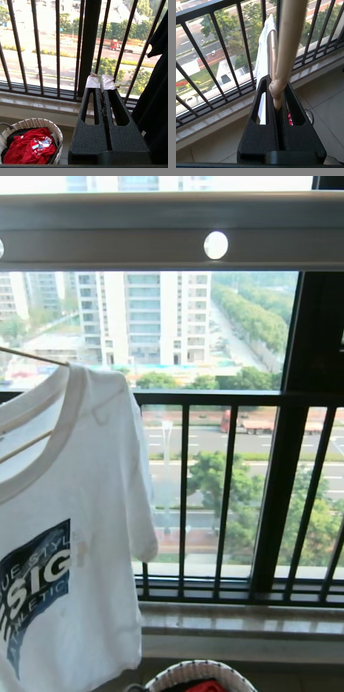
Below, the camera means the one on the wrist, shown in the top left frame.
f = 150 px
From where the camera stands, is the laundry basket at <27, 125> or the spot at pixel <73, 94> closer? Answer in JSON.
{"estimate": "laundry basket at <27, 125>"}
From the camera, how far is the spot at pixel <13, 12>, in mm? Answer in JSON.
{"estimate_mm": 858}
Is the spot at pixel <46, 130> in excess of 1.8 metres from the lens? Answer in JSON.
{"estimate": false}
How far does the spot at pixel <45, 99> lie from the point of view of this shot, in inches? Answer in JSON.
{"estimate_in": 48.3}
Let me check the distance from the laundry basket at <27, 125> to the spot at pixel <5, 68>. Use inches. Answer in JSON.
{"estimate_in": 18.7}
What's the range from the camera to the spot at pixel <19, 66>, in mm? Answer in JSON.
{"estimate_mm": 1128}
